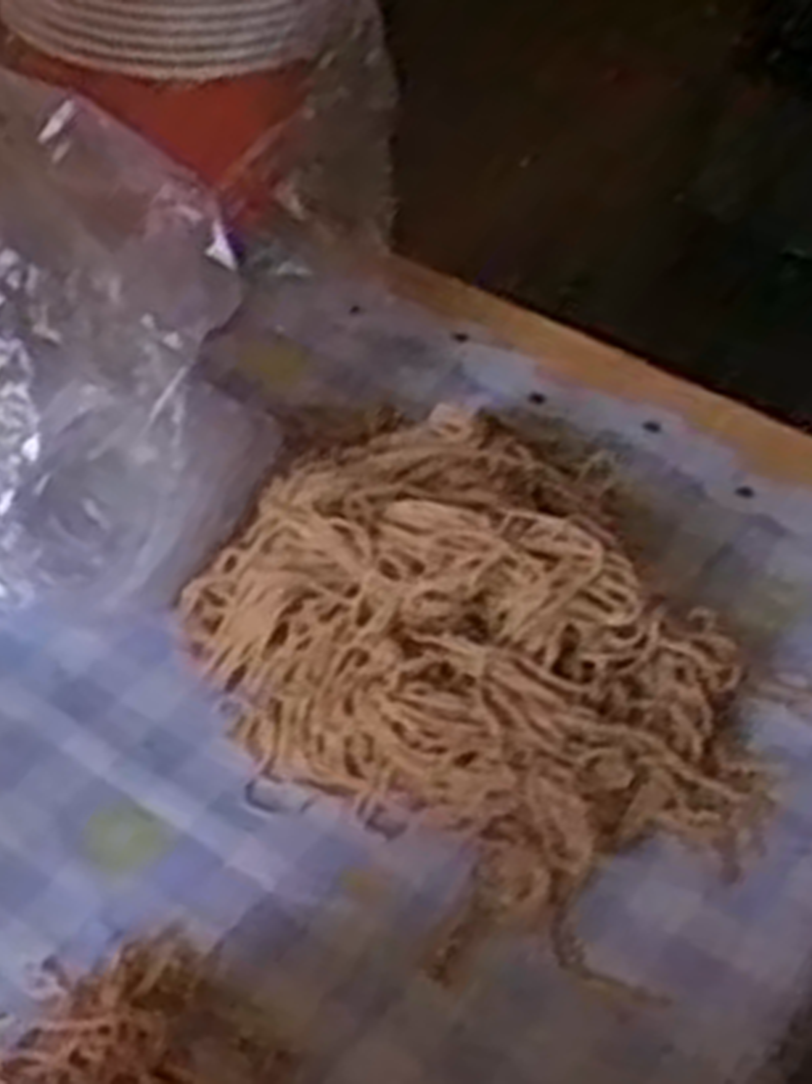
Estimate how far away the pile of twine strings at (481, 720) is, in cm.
71.1
